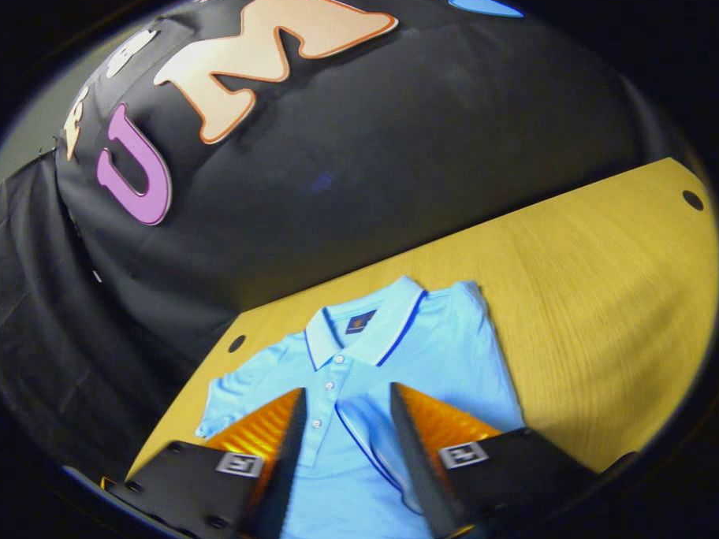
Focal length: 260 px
depth to the point at [240, 198] (m): 0.370
spatial distance the point at [525, 321] to the point at [169, 232] (m): 0.623
the point at [443, 228]–the point at [521, 342] distance (m): 0.243
distance from camera to the point at [525, 321] (m): 0.176
the point at [169, 232] depth (m): 0.426
lens-to-point at [537, 239] distance (m): 0.243
